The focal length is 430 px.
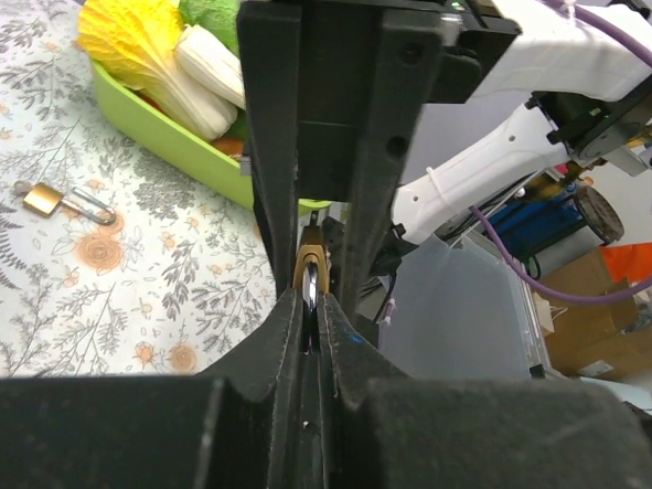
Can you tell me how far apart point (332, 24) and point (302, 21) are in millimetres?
10

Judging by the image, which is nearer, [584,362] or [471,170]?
[471,170]

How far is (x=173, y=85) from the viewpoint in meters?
0.499

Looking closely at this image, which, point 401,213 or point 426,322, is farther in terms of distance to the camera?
point 426,322

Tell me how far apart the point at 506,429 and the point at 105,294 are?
0.456m

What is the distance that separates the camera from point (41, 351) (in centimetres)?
36.3

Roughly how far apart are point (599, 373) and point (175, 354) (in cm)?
215.9

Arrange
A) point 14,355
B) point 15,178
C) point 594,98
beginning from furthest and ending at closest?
point 15,178 → point 594,98 → point 14,355

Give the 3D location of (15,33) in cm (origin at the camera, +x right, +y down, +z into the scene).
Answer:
(-38.6, -26.2, 52.5)

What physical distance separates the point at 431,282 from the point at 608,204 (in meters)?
2.276

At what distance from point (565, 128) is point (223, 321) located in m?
0.406

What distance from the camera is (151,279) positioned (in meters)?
0.461

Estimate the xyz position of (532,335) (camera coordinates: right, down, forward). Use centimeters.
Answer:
(42.9, 18.9, 90.6)

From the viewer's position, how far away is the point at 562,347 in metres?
2.042

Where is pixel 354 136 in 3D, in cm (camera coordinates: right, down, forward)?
(1.2, -4.6, 18.7)

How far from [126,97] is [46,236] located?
0.175m

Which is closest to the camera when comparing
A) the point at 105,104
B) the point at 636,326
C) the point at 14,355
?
the point at 14,355

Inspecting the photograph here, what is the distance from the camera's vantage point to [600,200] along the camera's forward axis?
2.481 meters

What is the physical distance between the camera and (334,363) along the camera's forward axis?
84 mm

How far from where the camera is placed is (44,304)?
1.262ft

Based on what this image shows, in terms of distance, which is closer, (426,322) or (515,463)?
(515,463)

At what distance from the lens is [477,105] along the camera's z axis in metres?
0.710

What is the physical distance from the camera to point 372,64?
0.148 m
